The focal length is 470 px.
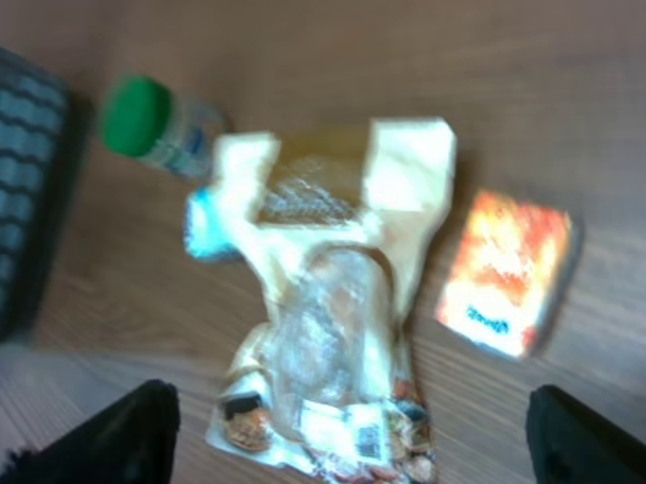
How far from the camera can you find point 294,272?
0.281 m

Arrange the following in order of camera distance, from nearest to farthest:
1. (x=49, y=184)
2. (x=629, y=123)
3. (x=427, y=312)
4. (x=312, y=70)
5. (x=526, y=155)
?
(x=629, y=123) → (x=526, y=155) → (x=427, y=312) → (x=312, y=70) → (x=49, y=184)

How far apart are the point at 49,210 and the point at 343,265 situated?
482 millimetres

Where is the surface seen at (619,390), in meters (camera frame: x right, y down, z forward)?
(0.140, 0.071, 0.211)

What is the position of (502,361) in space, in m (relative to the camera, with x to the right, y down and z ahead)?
(0.097, 0.065, 0.247)

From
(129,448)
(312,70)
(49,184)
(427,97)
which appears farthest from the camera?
(49,184)

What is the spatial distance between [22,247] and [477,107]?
0.546 metres

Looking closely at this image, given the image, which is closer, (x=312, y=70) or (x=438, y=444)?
(x=438, y=444)

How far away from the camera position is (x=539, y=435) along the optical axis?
8.7 cm

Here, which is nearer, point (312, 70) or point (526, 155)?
point (526, 155)

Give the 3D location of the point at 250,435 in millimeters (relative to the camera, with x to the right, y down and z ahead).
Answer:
(-44, 121, 299)

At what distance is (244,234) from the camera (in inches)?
11.51

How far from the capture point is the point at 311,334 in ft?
0.904

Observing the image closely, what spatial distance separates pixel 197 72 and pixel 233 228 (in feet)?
0.841

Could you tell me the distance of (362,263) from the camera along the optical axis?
252mm

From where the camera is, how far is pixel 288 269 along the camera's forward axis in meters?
0.283

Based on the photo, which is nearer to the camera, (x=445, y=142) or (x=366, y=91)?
(x=445, y=142)

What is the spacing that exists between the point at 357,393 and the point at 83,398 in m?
0.367

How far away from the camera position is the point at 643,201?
21.6 centimetres

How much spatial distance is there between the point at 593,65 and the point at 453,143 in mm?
89

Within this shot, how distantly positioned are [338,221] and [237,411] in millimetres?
144

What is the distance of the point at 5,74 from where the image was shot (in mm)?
522

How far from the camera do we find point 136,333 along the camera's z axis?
46.6cm
